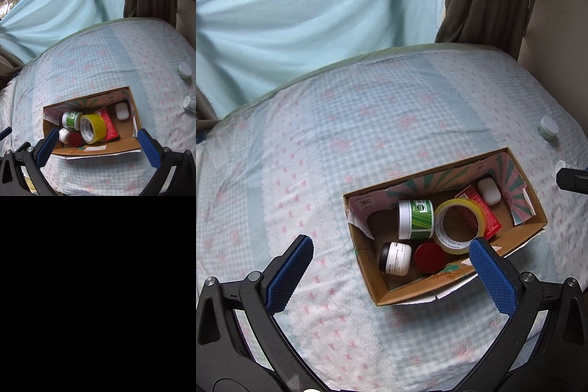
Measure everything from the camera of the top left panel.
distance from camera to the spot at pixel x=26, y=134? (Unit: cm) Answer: Close to 42.9 centimeters.
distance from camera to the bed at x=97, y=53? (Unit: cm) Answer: Close to 43.0 centimeters.
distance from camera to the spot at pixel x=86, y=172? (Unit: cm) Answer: Close to 27.3 centimeters.
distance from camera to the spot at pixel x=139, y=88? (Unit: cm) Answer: Close to 32.4 centimeters.
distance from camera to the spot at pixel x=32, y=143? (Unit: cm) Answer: Close to 39.4 centimeters.
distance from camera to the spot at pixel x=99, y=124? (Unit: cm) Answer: Close to 26.1 centimeters.
